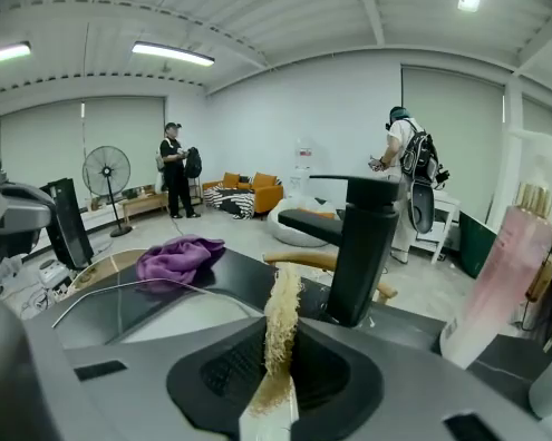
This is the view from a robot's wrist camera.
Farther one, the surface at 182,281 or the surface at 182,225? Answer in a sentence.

That's the surface at 182,225.

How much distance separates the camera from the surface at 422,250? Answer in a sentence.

That's 182.0 centimetres.

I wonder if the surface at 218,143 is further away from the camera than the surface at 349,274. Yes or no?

Yes

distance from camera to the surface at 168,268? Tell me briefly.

About 25.4 centimetres from the camera.

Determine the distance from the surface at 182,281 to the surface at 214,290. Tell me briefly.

Roughly 6.1 centimetres in a straight line.

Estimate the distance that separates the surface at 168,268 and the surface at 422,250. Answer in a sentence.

It's about 270.5 centimetres.

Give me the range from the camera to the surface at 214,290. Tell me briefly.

Estimated at 24.9 centimetres.

